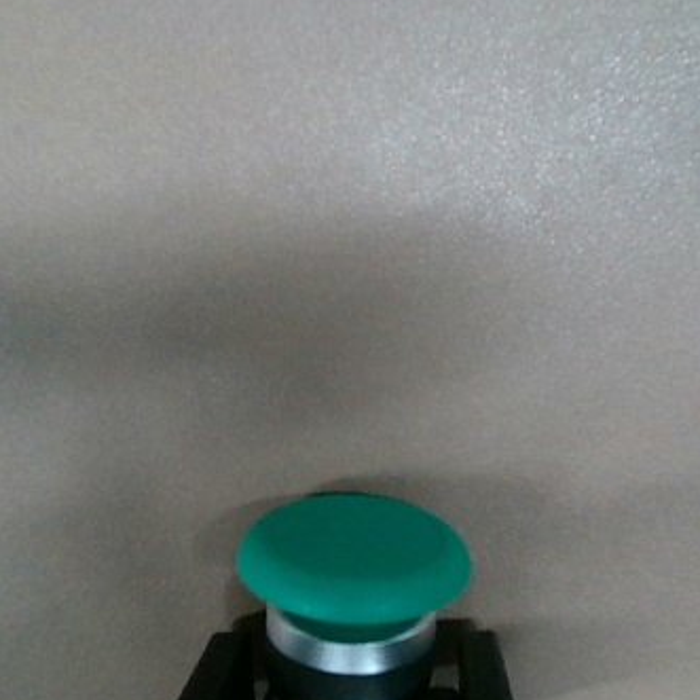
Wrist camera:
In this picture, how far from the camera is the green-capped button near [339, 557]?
around 13.1 cm
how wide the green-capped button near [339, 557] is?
around 3.7 cm
